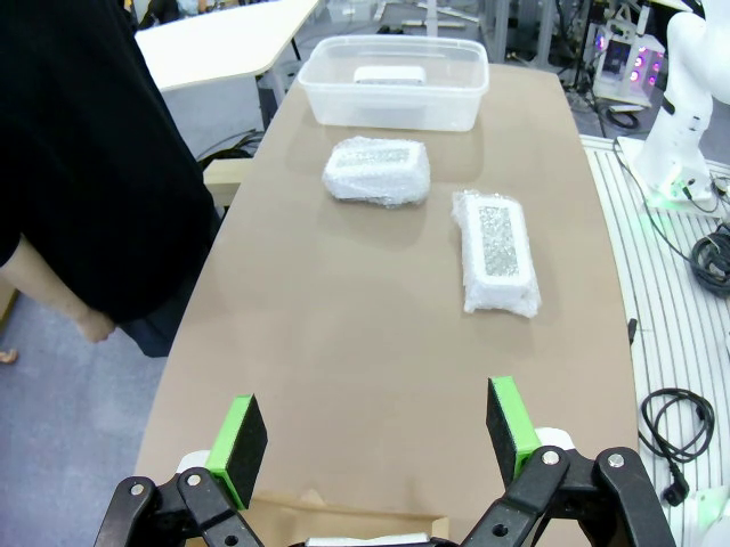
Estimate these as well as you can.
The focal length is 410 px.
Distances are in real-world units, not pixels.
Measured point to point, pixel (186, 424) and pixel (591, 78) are 106.7 inches apart.
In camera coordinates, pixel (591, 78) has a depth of 82.8 inches.
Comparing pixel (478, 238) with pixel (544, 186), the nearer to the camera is pixel (478, 238).
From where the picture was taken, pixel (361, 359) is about 19.1 inches away.
